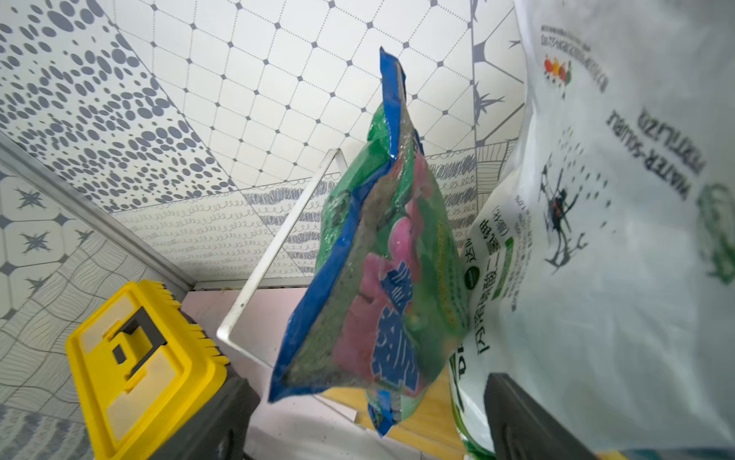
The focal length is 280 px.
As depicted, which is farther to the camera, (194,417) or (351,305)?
(351,305)

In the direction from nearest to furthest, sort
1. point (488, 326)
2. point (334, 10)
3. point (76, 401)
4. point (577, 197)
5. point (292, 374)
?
1. point (292, 374)
2. point (577, 197)
3. point (488, 326)
4. point (334, 10)
5. point (76, 401)

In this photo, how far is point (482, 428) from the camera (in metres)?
0.186

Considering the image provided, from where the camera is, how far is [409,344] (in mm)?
134

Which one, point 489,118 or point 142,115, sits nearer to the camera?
point 489,118

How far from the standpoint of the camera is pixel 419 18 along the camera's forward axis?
29.5cm

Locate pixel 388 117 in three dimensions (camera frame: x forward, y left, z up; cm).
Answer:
(15.2, -1.1, 5.7)

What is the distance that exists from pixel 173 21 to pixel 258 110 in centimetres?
12.3

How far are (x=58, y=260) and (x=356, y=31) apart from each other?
731mm

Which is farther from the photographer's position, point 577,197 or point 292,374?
point 577,197

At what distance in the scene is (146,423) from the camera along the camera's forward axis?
37.5cm

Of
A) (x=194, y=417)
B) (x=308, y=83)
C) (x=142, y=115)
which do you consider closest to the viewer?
(x=194, y=417)

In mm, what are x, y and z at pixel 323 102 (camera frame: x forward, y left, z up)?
(374, 59, 159)

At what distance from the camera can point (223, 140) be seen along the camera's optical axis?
44.2 cm

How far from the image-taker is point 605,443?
0.092m

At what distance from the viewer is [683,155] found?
0.077 m

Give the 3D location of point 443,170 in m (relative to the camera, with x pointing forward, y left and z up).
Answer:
(0.422, -0.115, 0.084)

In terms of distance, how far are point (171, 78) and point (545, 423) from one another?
1.645ft

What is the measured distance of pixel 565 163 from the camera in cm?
13.5

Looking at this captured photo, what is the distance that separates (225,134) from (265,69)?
0.131m

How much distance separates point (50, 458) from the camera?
1.746 feet

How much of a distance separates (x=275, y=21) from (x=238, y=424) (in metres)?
0.363

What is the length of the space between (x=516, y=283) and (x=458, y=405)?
105 mm
